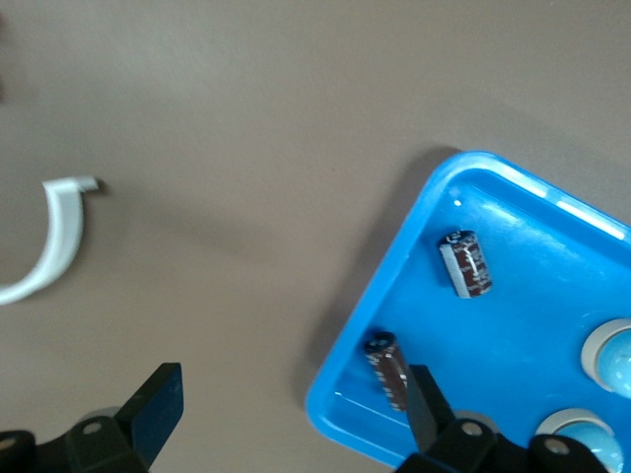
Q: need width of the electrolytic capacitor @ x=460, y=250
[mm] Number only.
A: 28
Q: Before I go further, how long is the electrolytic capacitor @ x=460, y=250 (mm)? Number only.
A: 51
